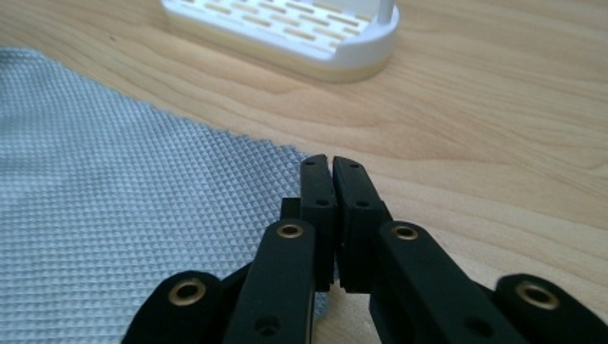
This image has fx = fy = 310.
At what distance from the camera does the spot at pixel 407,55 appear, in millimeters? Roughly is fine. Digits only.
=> 195
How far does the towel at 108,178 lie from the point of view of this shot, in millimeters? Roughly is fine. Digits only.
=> 140
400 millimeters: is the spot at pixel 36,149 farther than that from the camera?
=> no
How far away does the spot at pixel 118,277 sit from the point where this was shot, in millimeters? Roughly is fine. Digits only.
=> 115
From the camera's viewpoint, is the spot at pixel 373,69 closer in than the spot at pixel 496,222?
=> no
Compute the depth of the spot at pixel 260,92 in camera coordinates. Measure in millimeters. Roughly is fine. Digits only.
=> 175
